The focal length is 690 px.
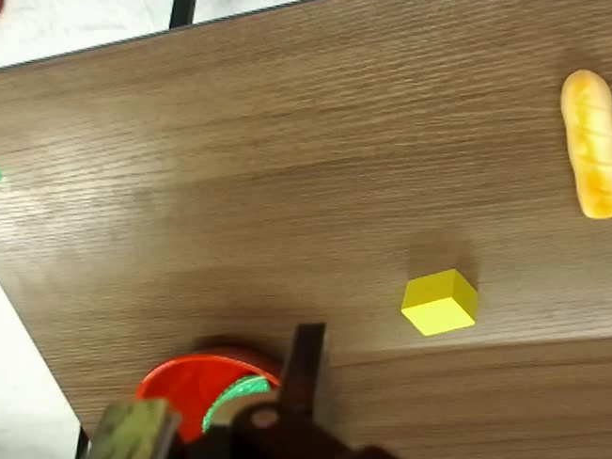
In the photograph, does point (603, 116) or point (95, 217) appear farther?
point (95, 217)

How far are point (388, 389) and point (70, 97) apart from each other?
1.093 ft

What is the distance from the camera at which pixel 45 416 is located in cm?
177.9

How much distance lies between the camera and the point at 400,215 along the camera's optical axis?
19.57 inches

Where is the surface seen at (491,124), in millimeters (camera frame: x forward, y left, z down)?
(446, -122, -69)

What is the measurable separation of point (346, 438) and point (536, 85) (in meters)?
0.357

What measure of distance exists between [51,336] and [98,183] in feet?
0.572

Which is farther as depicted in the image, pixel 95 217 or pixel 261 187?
pixel 95 217

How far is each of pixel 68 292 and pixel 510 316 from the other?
374 mm

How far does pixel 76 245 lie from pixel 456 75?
13.36 inches

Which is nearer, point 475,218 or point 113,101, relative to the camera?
point 475,218

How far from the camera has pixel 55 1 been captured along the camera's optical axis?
4.096 ft

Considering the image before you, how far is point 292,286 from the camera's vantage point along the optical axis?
55.3 cm

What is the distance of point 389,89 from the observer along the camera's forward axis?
1.495ft

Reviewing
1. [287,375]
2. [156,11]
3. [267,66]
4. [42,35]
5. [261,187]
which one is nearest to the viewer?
[287,375]

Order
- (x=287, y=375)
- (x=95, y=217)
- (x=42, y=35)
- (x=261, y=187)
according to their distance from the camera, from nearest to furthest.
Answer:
(x=287, y=375) → (x=261, y=187) → (x=95, y=217) → (x=42, y=35)

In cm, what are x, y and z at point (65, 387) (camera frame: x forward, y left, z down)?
(67.9, 22.4, 15.1)

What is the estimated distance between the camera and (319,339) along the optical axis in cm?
14.8

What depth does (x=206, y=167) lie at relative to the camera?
0.524m

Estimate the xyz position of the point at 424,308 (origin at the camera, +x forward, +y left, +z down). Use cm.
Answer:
(48.0, -8.4, 5.6)

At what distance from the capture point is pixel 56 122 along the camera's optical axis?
1.781 feet

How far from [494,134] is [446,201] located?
2.36 inches

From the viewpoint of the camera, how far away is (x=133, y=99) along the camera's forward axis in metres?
0.515
